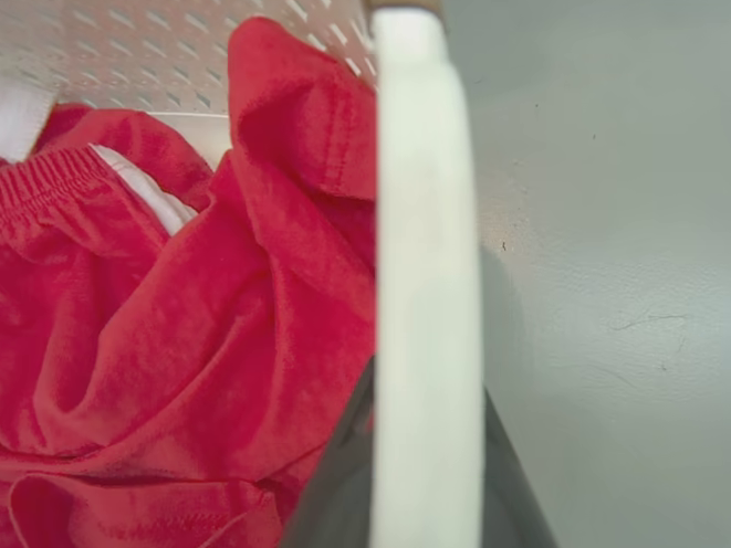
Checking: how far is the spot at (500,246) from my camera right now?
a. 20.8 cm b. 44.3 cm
a.
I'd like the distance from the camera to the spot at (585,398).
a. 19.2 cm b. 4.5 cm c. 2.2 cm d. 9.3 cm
a.
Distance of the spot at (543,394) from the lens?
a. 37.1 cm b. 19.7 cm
b.
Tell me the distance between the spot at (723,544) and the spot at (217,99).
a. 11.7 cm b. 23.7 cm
b.
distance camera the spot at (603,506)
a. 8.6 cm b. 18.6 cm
b.
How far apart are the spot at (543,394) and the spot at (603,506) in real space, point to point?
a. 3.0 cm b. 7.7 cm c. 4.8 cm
c.
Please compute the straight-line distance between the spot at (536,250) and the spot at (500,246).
1.4 cm.
